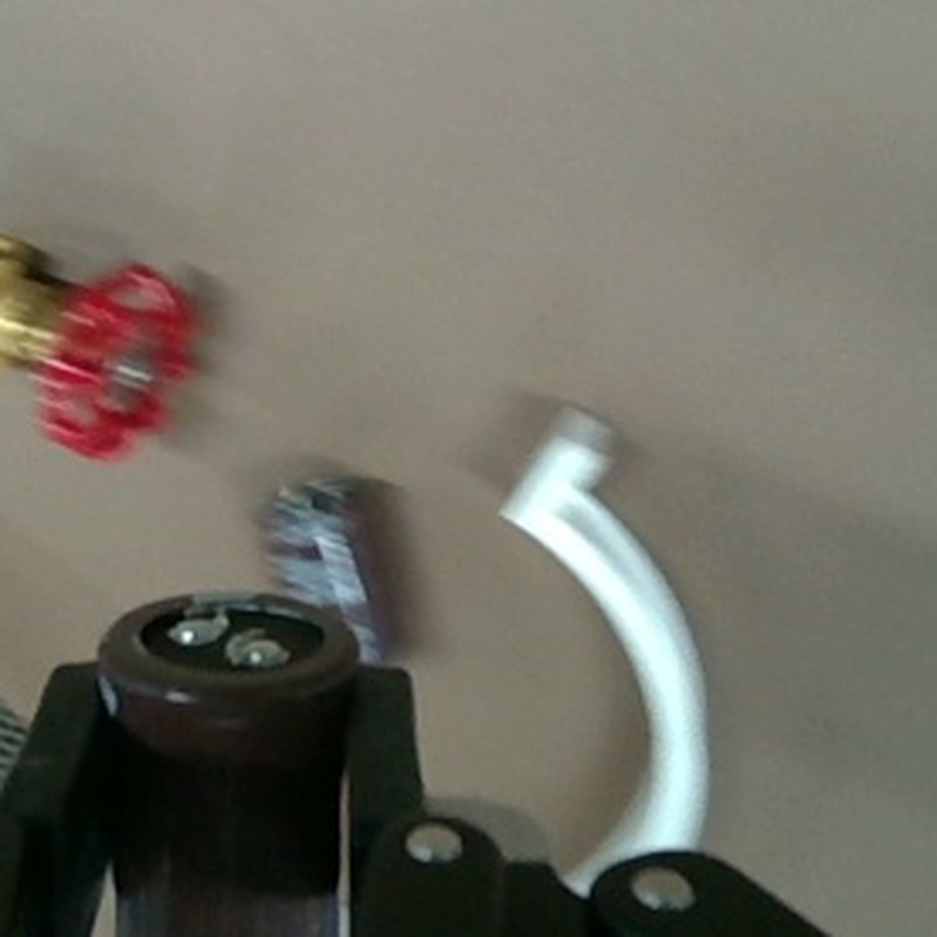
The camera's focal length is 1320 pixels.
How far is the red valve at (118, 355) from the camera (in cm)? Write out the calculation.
True size ≈ 4.8 cm
Opposite edges: (71, 449), (158, 276)
Size in pixels = √((158 - 71)² + (449 - 276)²) = 194 px
Distance from the camera = focal length · true size / size in pixels = 1320 · 4.8 / 194 = 32.7 cm
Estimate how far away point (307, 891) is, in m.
0.14
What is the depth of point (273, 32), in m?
0.33
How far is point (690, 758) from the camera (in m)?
0.33
